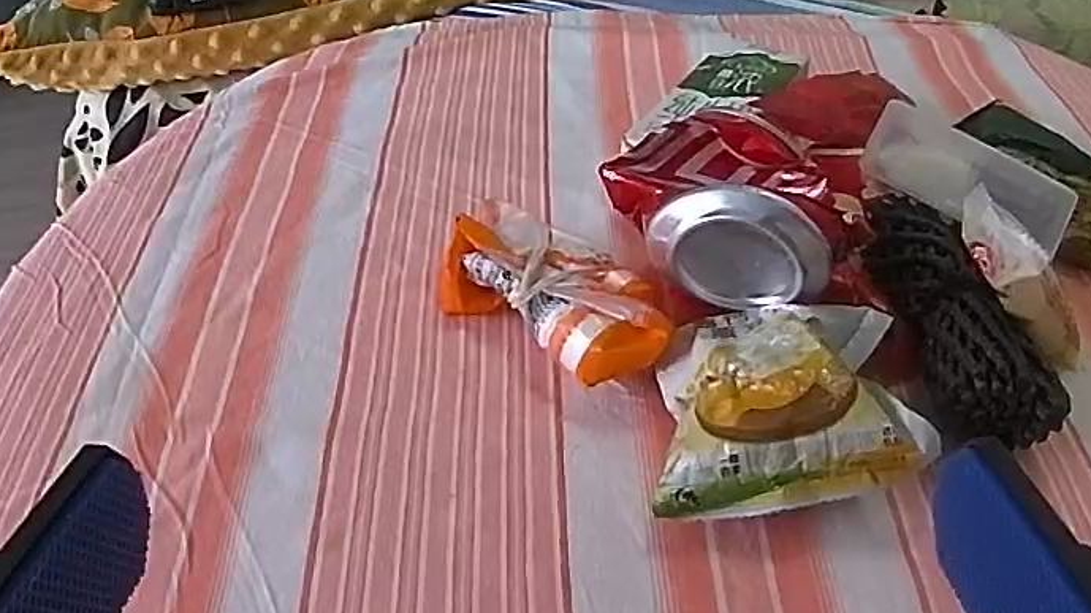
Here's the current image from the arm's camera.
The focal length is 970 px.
If the crushed red can @ (x=740, y=224) and the orange wrapper @ (x=551, y=296) were both pushed leftward across the camera's view, which of the orange wrapper @ (x=551, y=296) or the crushed red can @ (x=740, y=224) would be in the lead?
=> the orange wrapper
From the camera's view, which side of the orange wrapper @ (x=551, y=296) should I push, left or right, to slide it toward the yellow snack packet @ (x=775, y=417)?
=> left
Suppose the photo is turned upside down. Does the crushed red can @ (x=740, y=224) end up nearer the top than the yellow snack packet @ (x=775, y=417)?
=> no
